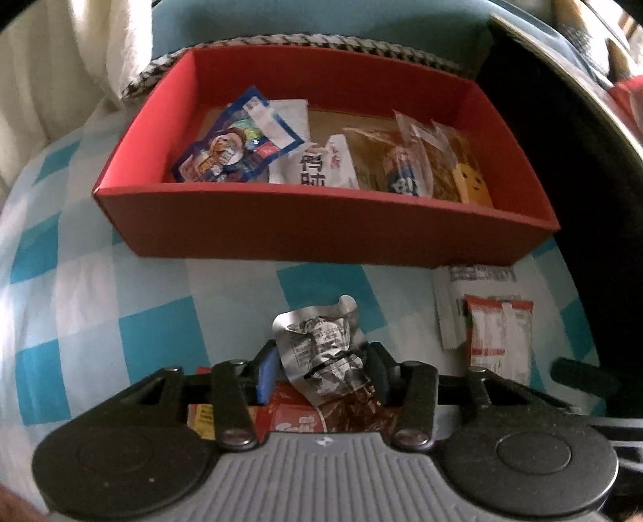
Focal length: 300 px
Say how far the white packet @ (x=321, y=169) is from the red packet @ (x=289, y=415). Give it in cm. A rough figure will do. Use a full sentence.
The segment joining the white packet @ (x=321, y=169) and the red packet @ (x=289, y=415) has a length of 15 cm.

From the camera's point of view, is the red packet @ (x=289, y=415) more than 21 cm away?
No.

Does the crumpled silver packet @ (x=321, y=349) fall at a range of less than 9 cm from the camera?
No.

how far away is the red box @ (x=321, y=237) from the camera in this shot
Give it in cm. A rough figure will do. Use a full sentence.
The range from the camera to the red box @ (x=321, y=237) is 17 cm.

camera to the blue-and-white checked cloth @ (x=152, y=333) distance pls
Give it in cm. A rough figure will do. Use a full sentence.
The range from the camera to the blue-and-white checked cloth @ (x=152, y=333) is 16 cm.

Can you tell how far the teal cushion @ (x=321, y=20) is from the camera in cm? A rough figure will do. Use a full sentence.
In camera coordinates, the teal cushion @ (x=321, y=20) has a depth of 19 cm.

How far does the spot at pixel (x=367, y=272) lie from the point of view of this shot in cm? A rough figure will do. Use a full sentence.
The distance between the lens and the spot at pixel (x=367, y=272) is 20 cm.

